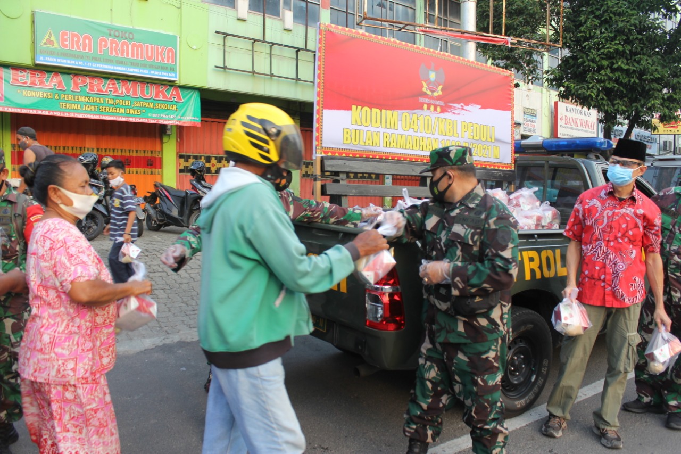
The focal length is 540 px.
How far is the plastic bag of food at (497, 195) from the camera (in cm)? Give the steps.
Edges: (487, 189), (508, 203)
Real size ≈ 20.8 cm
Apparent size = √((508 - 487)² + (203 - 189)²) = 25 px
Depth = focal length × real size / apparent size = 540 × 20.8 / 25 = 449.3 cm
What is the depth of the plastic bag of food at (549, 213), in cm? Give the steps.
Edges: (547, 201), (547, 229)
Real size ≈ 23.5 cm
Apparent size = 229 - 201 = 28 px
Depth = focal length × real size / apparent size = 540 × 23.5 / 28 = 453.2 cm
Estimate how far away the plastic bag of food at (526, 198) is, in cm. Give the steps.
Edges: (508, 203), (540, 203)
Real size ≈ 27.8 cm
Apparent size = 540 - 508 = 32 px
Depth = focal length × real size / apparent size = 540 × 27.8 / 32 = 469.1 cm
